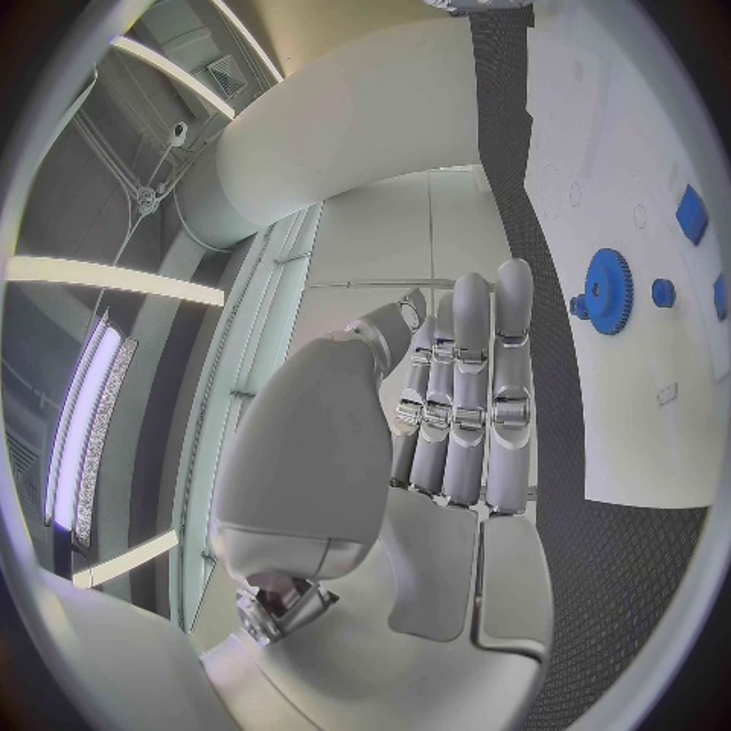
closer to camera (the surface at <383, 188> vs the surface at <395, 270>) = surface at <395, 270>
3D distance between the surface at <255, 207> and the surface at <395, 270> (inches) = 39.3
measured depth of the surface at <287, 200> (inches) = 43.5
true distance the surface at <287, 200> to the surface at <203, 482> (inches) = 69.9
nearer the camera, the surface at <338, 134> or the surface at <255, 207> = surface at <338, 134>
